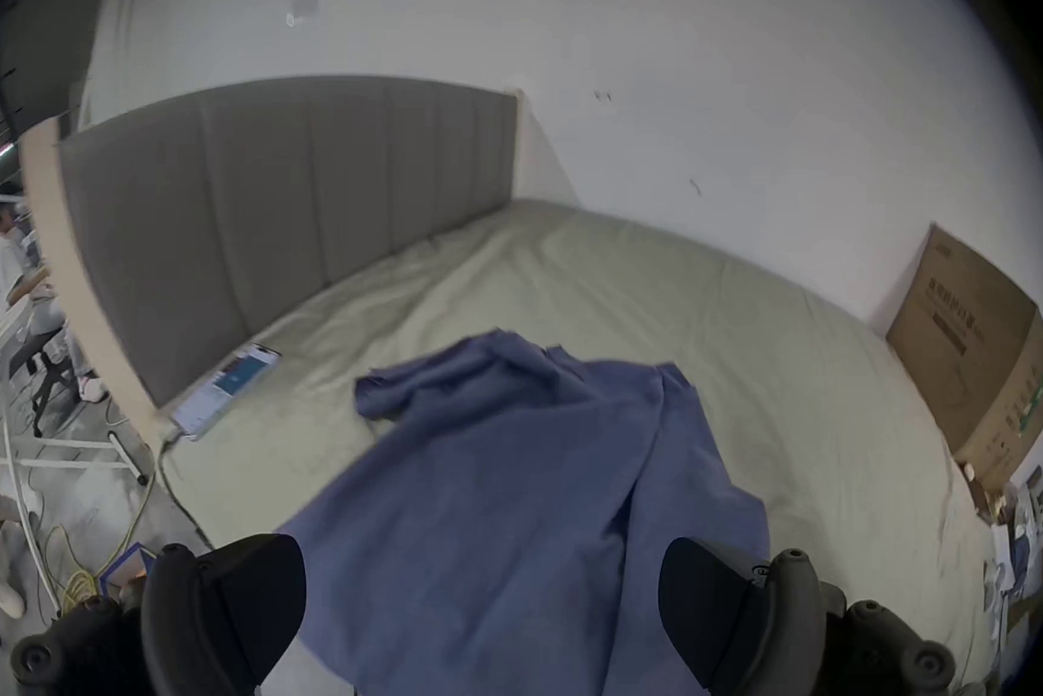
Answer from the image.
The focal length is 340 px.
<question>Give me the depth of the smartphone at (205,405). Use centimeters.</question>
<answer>30.6 cm</answer>
